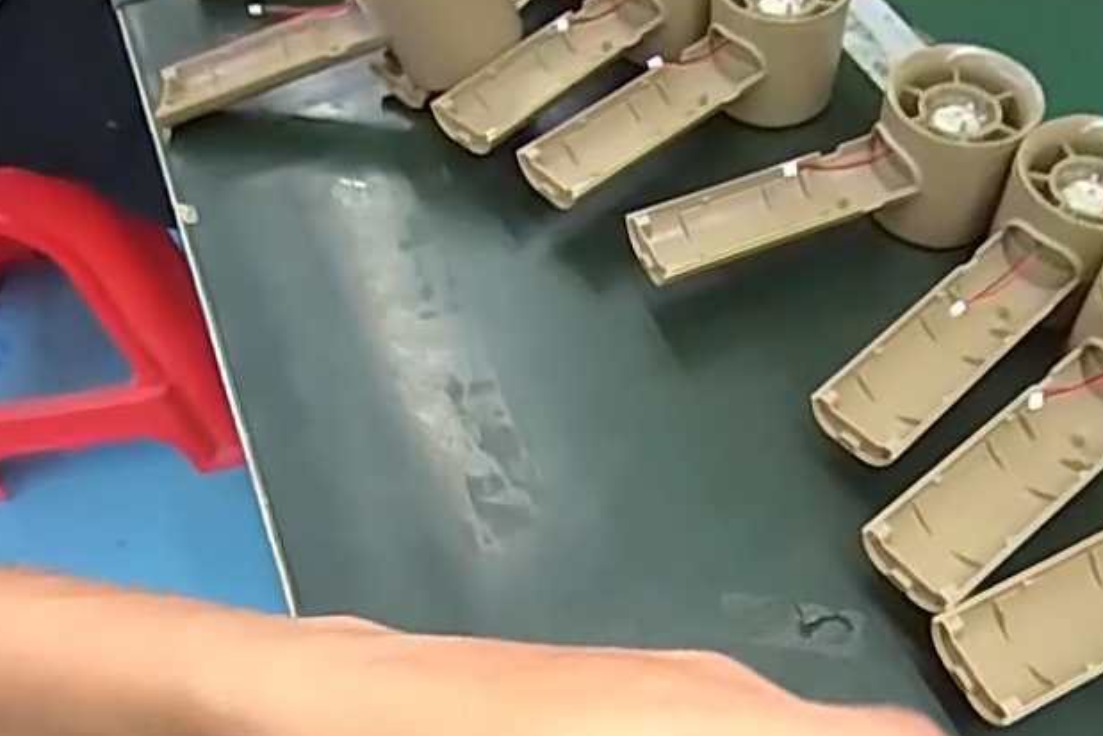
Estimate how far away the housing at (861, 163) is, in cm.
38.4
